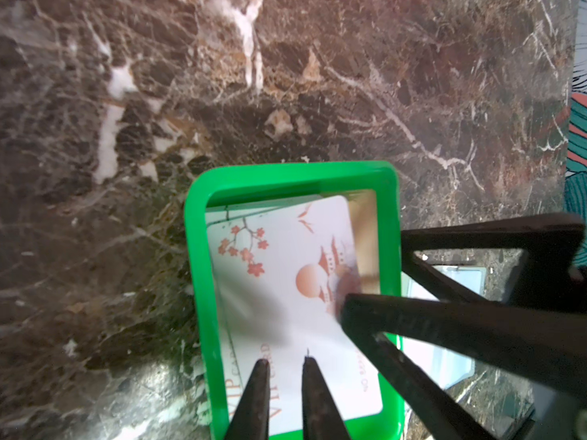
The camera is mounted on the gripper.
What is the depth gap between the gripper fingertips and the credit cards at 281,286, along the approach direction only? About 1.8 cm
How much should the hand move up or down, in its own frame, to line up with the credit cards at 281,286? 2.1 cm up
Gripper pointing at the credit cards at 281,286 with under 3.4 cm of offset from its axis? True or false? True
